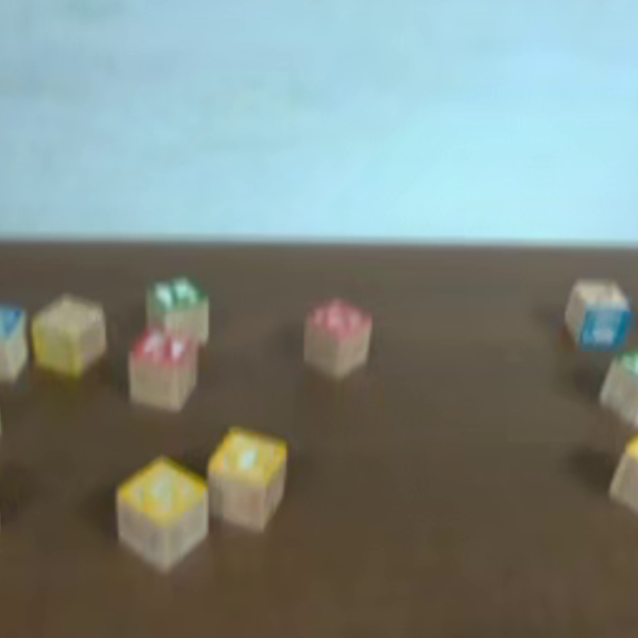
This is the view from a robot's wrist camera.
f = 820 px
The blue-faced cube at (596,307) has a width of 41mm.
